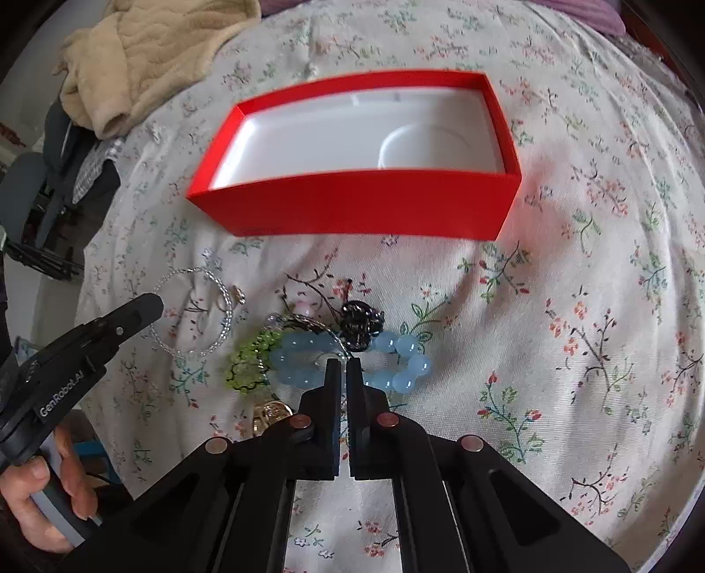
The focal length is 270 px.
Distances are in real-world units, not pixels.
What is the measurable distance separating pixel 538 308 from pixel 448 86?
14.2 cm

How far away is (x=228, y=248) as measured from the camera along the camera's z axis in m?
0.19

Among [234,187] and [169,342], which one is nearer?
[234,187]

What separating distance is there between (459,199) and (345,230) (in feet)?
0.23

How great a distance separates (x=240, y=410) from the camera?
0.511 feet

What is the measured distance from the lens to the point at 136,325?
13.1cm

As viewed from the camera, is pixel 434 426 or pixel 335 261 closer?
pixel 434 426

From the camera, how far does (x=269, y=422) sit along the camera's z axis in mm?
145

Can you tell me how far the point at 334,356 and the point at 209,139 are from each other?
0.892 feet

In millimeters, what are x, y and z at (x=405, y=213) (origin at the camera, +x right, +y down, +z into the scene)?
(30, -43, 128)

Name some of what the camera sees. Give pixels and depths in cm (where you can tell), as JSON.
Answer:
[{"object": "beige blanket", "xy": [145, 53]}, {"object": "black charm", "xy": [359, 321], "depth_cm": 13.3}, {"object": "blue bead bracelet", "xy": [410, 349]}, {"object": "clear beaded bracelet", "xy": [227, 309]}, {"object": "open red box", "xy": [361, 202], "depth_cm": 12.6}]

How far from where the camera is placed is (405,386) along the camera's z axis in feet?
0.43

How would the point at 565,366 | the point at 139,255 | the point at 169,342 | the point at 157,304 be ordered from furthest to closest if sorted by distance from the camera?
the point at 139,255, the point at 169,342, the point at 157,304, the point at 565,366

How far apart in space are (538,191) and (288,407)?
204 mm

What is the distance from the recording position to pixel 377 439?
7.4 cm

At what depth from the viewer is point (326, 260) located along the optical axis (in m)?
0.16

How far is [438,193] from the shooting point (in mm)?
108

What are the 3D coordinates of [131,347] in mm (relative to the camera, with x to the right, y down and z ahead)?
(-205, 47, 199)
